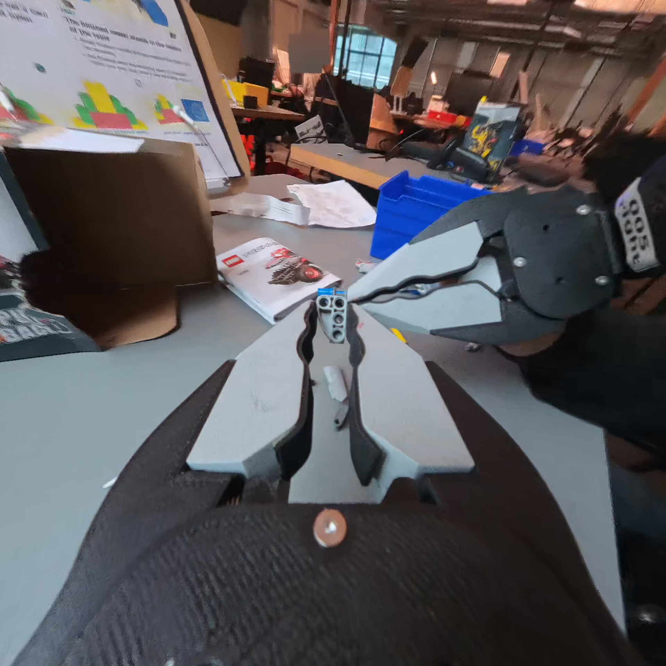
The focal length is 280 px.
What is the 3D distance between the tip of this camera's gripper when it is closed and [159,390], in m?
0.155

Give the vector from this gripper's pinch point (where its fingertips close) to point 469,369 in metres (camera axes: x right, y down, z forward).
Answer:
(0.141, 0.052, 0.137)

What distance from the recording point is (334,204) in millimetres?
601

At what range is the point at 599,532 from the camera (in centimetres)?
18.7

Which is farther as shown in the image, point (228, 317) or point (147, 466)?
point (228, 317)

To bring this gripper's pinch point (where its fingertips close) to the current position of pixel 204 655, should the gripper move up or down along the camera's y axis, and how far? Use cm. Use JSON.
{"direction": "down", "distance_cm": 5.8}

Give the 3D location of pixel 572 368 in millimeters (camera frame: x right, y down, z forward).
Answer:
(218, 32, 255)

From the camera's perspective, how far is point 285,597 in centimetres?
4.2

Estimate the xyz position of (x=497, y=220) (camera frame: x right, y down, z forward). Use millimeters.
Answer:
(97, -66, 165)

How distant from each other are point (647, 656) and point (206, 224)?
1.458 ft

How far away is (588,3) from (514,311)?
7.017 metres

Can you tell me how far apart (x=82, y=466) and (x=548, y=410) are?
1.207 feet

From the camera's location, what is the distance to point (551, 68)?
4.628m

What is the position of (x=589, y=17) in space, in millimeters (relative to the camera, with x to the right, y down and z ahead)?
(3785, -4649, 4117)

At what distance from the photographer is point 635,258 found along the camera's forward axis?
5.41 inches

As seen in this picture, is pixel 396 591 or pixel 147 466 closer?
pixel 396 591

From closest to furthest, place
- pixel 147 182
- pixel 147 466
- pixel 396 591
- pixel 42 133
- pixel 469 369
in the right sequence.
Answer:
pixel 396 591
pixel 147 466
pixel 42 133
pixel 147 182
pixel 469 369

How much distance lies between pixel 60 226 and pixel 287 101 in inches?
219.67

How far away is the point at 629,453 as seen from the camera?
103.6 centimetres

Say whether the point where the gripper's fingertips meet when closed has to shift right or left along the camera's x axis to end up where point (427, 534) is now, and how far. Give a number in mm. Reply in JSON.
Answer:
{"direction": "right", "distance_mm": 17}

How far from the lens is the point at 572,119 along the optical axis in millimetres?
4678

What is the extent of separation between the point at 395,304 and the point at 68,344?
24.7 centimetres

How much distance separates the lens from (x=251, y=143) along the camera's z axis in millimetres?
2013

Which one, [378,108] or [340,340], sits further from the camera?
[378,108]

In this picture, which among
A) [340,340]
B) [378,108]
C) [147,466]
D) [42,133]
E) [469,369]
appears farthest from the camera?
[378,108]

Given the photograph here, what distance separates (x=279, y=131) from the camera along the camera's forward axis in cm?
207.4
